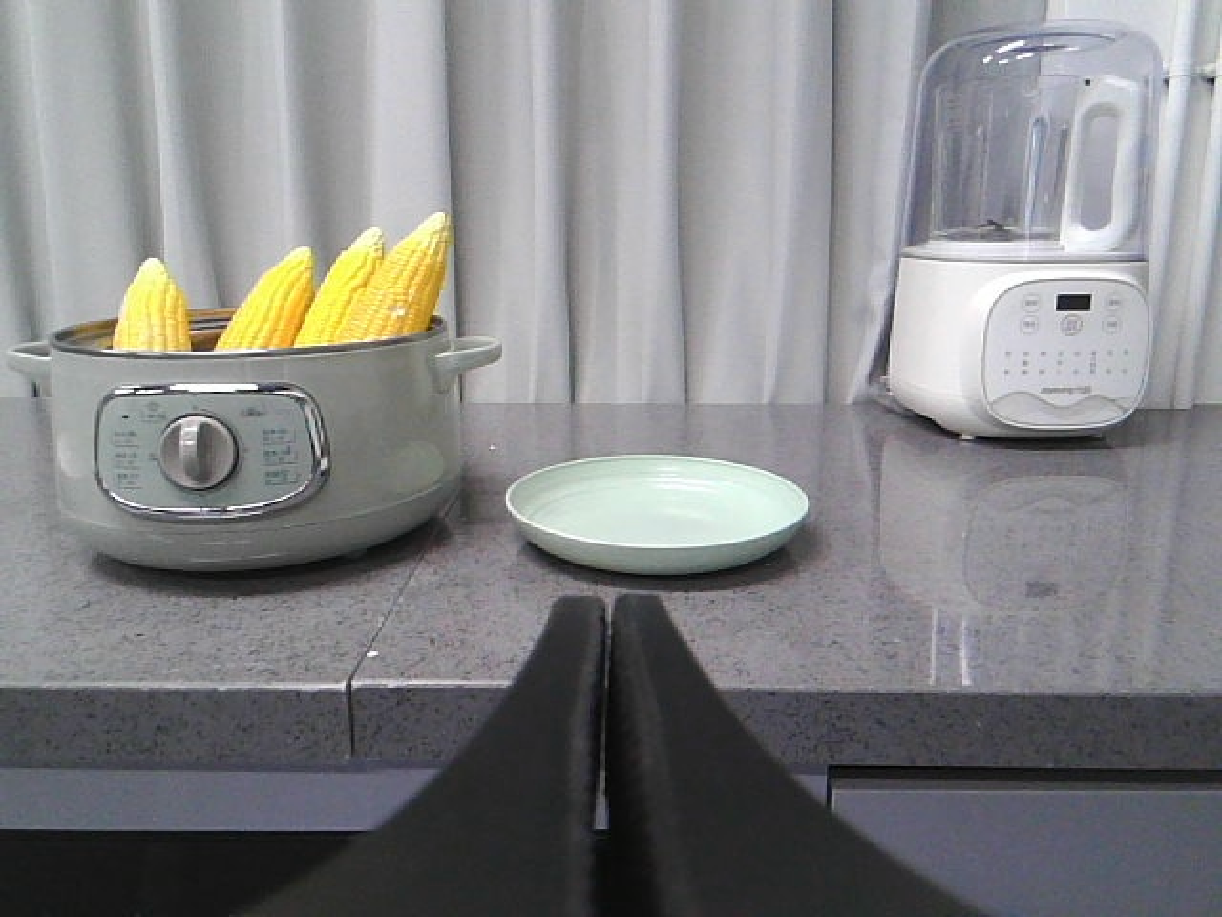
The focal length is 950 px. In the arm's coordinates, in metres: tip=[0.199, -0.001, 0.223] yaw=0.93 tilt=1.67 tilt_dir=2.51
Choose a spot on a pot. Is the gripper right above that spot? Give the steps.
Pot: pixel (201, 459)
Going straight down, the gripper lands: below the picture
Offset right in the picture ≈ -0.209 m
Offset up in the picture ≈ 0.376 m
Picture right, in the arm's axes = (cos(yaw), sin(yaw)) = (cos(0.93), sin(0.93)) = (0.598, 0.802)
Picture up, in the arm's axes = (-sin(yaw), cos(yaw)) = (-0.802, 0.598)
Move = offset right × picture right + offset up × picture up = -0.209 × (0.598, 0.802) + 0.376 × (-0.802, 0.598) = (-0.427, 0.057) m
Target = tip + move = (0.199, -0.001) + (-0.427, 0.057) = (-0.228, 0.056) m
Length of the move = √((-0.427)² + 0.057²) = 0.431 m
Lined up (within 0.02 m)? 0.431 ≥ 0.02, so no
